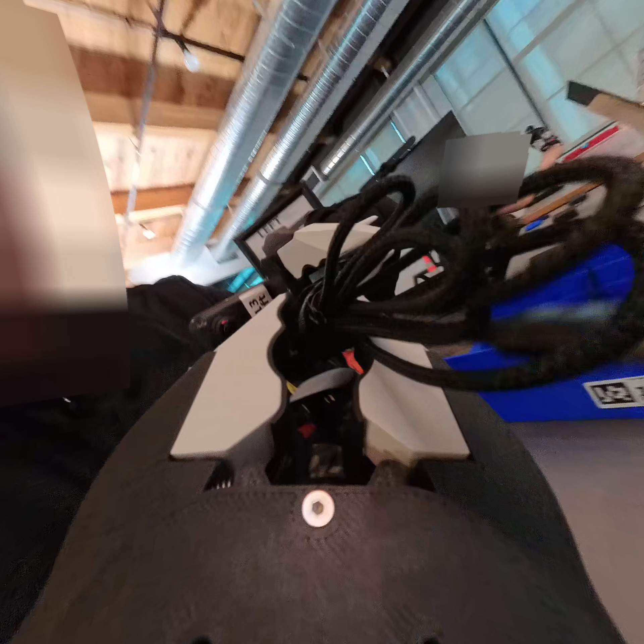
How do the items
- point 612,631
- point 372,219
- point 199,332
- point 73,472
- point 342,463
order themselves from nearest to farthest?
point 612,631
point 372,219
point 199,332
point 73,472
point 342,463

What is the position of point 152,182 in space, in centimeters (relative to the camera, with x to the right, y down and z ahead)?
(-220.3, -181.5, 351.0)

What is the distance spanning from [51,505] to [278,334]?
331mm

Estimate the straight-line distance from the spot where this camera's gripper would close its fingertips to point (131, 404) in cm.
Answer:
31.2

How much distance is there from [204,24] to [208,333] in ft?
11.38

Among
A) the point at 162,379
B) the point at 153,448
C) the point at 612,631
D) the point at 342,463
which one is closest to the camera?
the point at 612,631

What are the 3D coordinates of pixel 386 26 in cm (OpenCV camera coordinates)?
(60.5, -275.7, 251.9)

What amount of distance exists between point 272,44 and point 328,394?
2.93 metres

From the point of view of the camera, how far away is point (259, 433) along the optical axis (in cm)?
6.7

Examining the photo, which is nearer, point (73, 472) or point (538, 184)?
point (538, 184)

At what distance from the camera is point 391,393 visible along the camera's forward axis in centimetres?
7.8

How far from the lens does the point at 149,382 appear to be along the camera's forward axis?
34.9cm

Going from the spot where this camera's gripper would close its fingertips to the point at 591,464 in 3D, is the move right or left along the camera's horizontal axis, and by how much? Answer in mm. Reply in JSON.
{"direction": "right", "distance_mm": 223}

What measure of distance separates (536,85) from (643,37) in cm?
89.1

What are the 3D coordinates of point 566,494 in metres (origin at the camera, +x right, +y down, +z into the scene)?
(0.194, 0.137, 0.215)

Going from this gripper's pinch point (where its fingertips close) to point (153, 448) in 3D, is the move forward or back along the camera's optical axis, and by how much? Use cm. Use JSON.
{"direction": "back", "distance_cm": 9.0}

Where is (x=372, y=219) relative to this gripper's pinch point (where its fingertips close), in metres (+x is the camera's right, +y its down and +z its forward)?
(0.030, -0.048, 0.015)

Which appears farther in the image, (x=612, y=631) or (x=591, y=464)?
(x=591, y=464)

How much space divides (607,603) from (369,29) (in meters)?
3.68

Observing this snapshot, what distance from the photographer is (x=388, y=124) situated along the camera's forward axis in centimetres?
444.7

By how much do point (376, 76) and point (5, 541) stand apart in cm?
542.3

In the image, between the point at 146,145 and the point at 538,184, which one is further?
the point at 146,145

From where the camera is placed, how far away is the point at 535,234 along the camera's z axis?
0.209 feet

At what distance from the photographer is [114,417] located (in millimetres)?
316

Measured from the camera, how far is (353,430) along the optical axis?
612 mm

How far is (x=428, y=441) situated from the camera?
2.57 inches

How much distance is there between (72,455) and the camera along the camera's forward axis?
0.28 m
